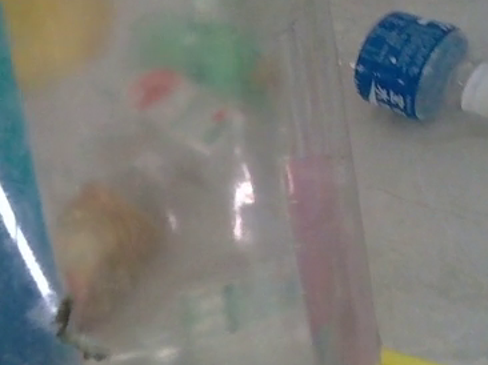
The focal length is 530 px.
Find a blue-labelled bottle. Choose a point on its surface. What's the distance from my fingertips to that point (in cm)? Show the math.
Where the fingertips would meet: pixel (204, 363), depth ≈ 9.3 cm
Blue-labelled bottle: pixel (418, 69), depth ≈ 31.8 cm
Forward = object depth − fingertip depth = 31.8 − 9.3 = 22.5 cm
Right of the fingertips ≈ 13.3 cm
Down from the fingertips ≈ -9.3 cm
Straight-line distance = √(forward² + right² + down²) = √(22.5² + 13.3² + (-9.3)²) = 27.7 cm
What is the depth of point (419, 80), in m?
0.318
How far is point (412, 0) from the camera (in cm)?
43.0
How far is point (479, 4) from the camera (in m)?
0.400
